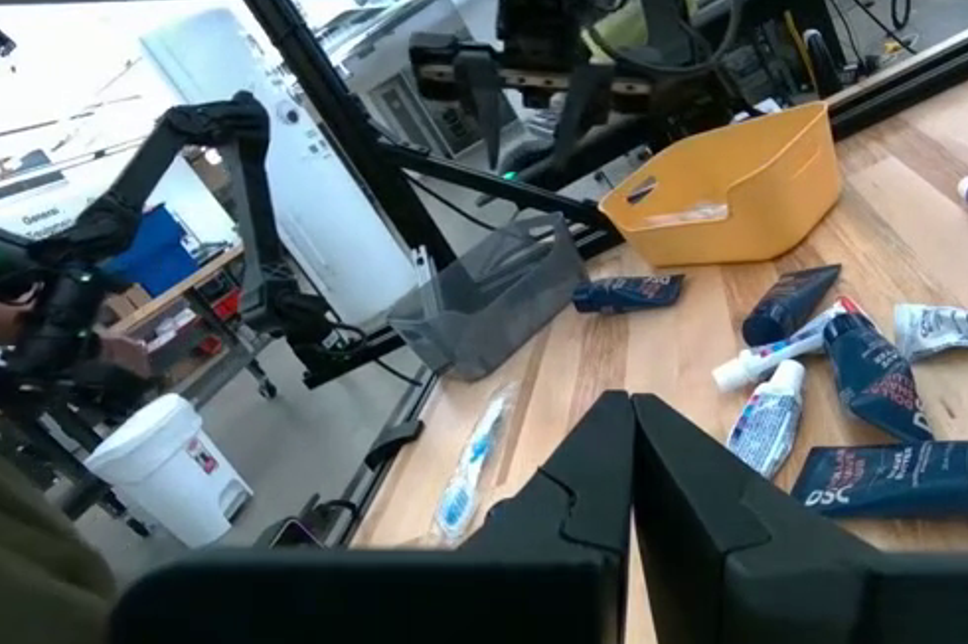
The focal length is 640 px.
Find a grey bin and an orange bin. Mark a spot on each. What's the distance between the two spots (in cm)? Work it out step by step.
Grey bin: at (471, 317), depth ~ 62.8 cm
Orange bin: at (729, 196), depth ~ 49.7 cm
Difference in the image plane ~ 24.0 cm
Depth difference = 62.8 - 49.7 = 13.1 cm
Total distance = sqrt(difference in the image plane**2 + depth difference**2) = sqrt(24.0**2 + 13.1**2) = 27.3 cm
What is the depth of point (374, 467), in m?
0.612
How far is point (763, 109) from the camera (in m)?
0.796
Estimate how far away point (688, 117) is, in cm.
73.7
